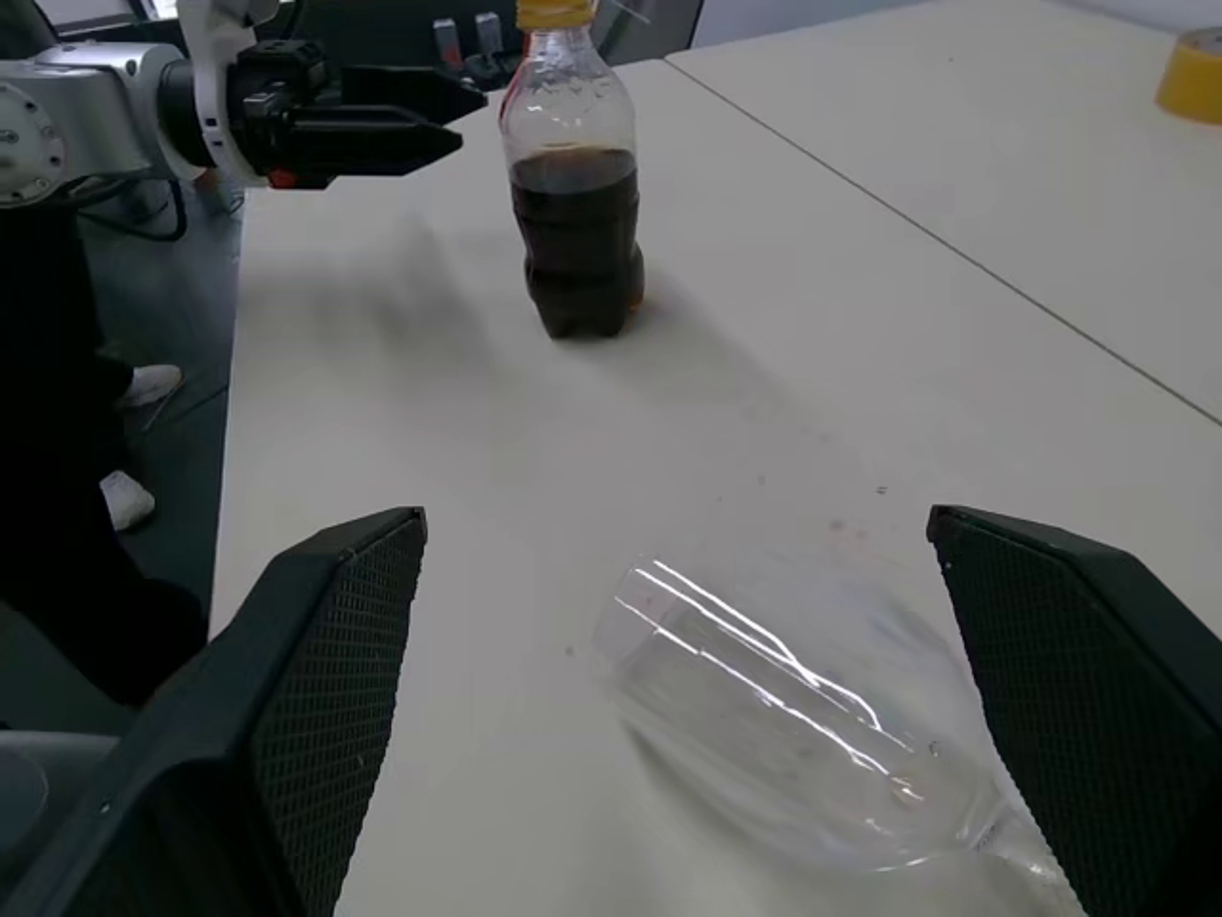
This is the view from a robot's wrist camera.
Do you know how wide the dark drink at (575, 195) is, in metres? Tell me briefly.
A gripper closing on the dark drink at (575, 195) needs an opening of about 0.05 metres.
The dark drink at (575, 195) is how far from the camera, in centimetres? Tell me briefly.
The depth of the dark drink at (575, 195) is 33 centimetres.
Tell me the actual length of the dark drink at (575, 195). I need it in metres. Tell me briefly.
Taking its longest dimension, the dark drink at (575, 195) measures about 0.08 metres.
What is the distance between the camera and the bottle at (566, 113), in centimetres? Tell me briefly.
The depth of the bottle at (566, 113) is 31 centimetres.
